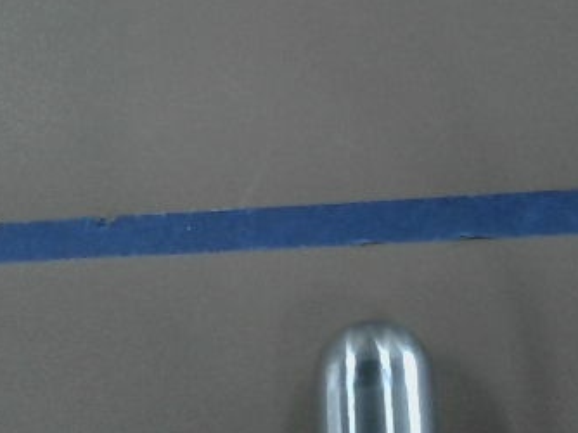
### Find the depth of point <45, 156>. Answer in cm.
20

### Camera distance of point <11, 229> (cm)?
20

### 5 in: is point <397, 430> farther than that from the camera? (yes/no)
yes

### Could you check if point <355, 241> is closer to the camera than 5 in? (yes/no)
no

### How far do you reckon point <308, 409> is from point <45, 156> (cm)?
9

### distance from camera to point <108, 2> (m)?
0.21

